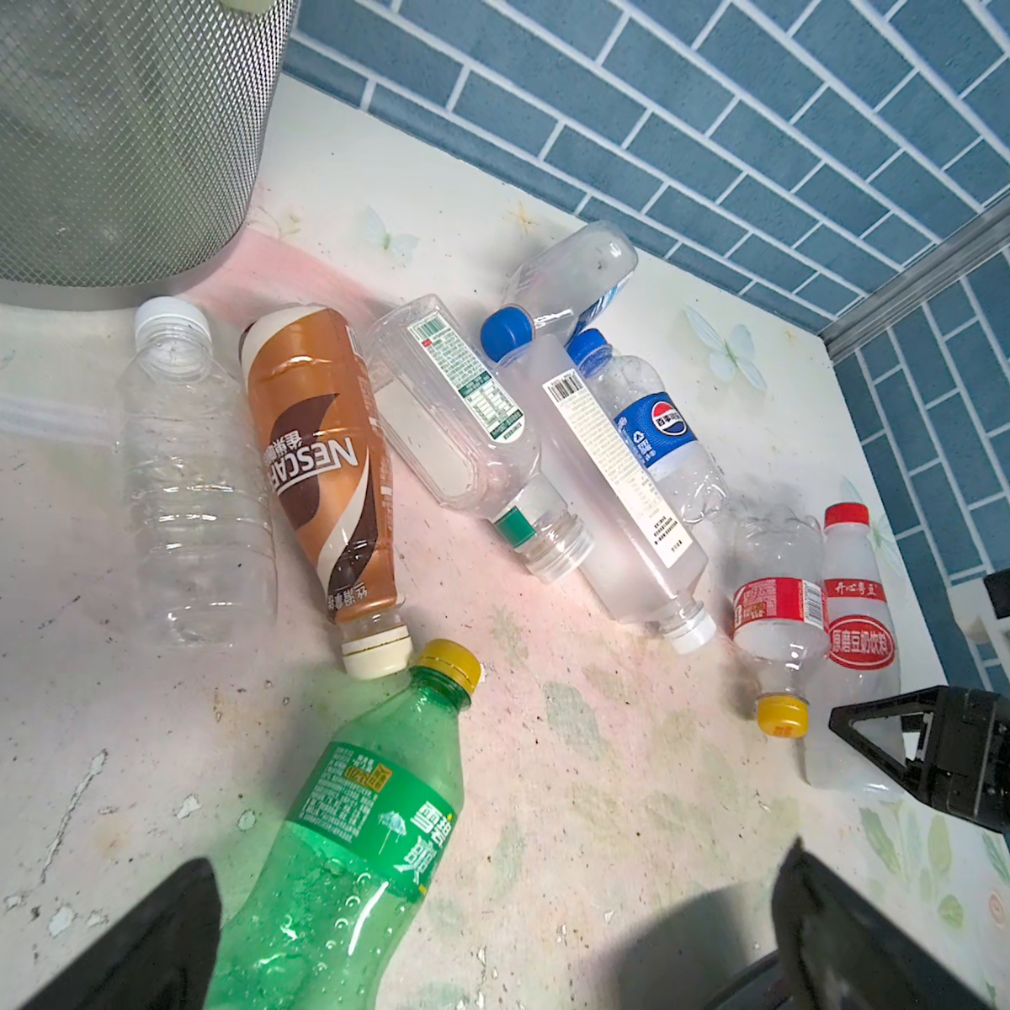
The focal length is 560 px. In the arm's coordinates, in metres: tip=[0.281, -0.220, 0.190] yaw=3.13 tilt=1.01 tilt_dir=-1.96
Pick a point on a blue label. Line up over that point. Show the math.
Blue label: pixel (661, 438)
Spot straight below the gripper: (289, 861)
Gap right in the image ≈ 0.207 m
Gap up in the image ≈ 0.235 m
Image right, in the arm's axes = (cos(yaw), sin(yaw)) = (cos(3.13), sin(3.13)) = (-1.000, 0.012)
Image up, in the arm's axes = (-sin(yaw), cos(yaw)) = (-0.012, -1.000)
Move = gap right × image right + gap up × image up = 0.207 × (-1.000, 0.012) + 0.235 × (-0.012, -1.000) = (-0.210, -0.233) m
Target = tip + move = (0.281, -0.220) + (-0.210, -0.233) = (0.071, -0.453) m
Length of the move = √((-0.210)² + (-0.233)²) = 0.314 m
Already lined up (within 0.02 m)? 0.314 ≥ 0.02, so no
